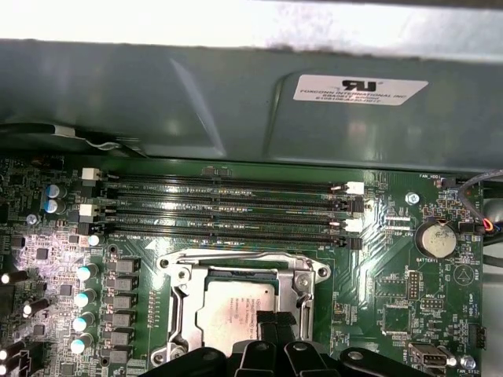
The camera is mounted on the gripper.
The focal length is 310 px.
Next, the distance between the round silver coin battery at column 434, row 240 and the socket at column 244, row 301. about 11.5 cm
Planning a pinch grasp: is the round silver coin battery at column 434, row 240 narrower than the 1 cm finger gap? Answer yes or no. no
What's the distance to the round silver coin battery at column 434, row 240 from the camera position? about 17.9 cm
